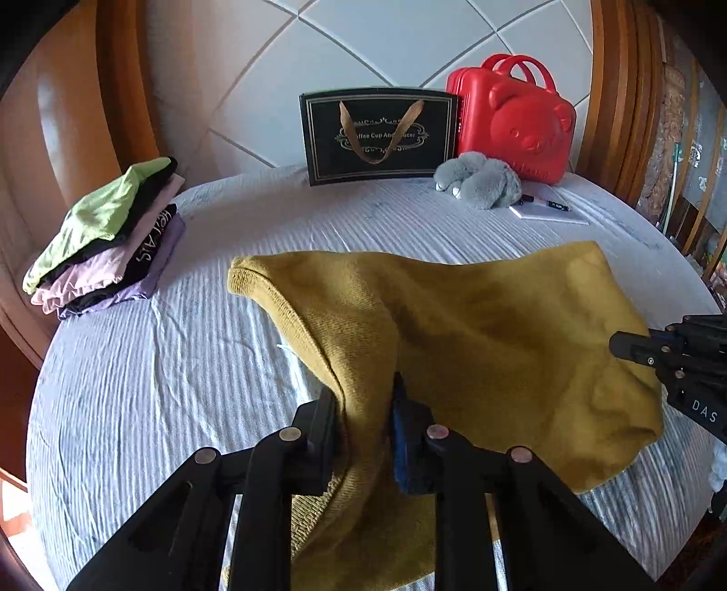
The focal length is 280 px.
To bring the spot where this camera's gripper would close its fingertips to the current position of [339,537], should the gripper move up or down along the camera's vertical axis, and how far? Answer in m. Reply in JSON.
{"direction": "down", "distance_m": 0.054}

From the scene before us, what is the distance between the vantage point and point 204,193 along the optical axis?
20.61 inches

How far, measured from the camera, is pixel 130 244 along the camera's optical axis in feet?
0.83

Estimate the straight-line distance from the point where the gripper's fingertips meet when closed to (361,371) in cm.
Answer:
3.5

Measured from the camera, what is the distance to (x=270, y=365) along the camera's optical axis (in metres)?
0.23

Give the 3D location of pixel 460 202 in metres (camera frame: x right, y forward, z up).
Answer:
(0.168, 0.426, 0.180)

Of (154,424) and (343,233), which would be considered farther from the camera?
(343,233)

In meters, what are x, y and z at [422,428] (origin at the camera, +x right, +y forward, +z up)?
(0.019, 0.079, -0.037)

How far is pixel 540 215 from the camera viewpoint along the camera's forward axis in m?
0.40

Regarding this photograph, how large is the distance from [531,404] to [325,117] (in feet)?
1.57

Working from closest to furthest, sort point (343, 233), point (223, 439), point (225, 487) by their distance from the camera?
point (225, 487) < point (223, 439) < point (343, 233)

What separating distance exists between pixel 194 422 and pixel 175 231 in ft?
1.11

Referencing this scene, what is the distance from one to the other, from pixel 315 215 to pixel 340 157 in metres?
0.14

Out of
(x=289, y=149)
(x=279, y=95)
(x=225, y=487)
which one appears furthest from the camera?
(x=289, y=149)

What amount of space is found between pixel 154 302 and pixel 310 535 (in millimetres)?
340

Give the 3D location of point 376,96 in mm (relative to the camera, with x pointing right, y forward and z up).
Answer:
(27, 366, 353)

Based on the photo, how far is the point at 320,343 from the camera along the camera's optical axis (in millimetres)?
100

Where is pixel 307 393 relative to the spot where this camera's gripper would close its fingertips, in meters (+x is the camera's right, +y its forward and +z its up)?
(-0.041, 0.081, -0.032)

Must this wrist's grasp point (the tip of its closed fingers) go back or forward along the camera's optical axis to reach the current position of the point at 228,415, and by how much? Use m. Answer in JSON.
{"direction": "forward", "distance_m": 0.066}

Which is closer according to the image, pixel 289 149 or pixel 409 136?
pixel 409 136

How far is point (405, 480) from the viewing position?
0.213ft

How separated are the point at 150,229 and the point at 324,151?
31.6 cm

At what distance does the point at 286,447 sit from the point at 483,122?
1.828ft

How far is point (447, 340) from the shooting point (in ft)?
0.47

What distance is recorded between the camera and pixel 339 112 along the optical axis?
382mm

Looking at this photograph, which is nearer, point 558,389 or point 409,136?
point 558,389

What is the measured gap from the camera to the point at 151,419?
0.19 metres
